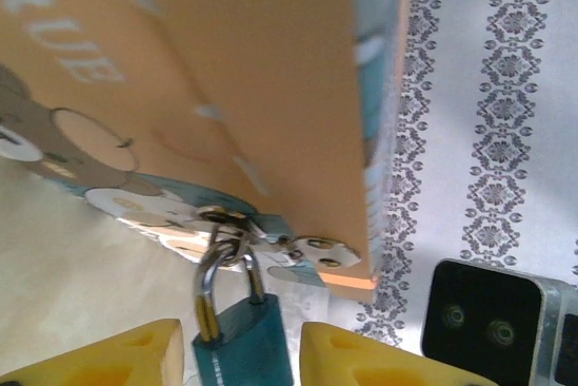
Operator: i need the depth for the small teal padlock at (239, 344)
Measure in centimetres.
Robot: Approx. 8.3 cm.
